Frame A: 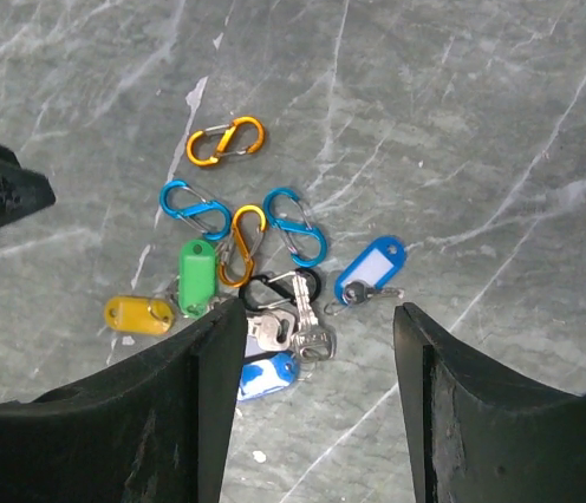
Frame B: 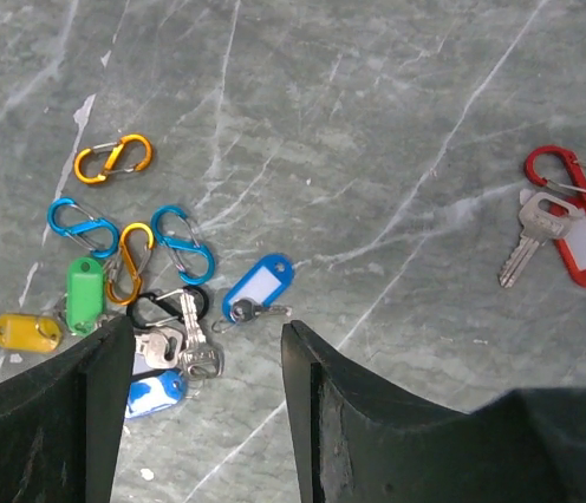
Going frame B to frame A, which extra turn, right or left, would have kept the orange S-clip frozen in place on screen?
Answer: right
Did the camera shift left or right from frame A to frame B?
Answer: right
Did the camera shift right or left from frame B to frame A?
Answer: left
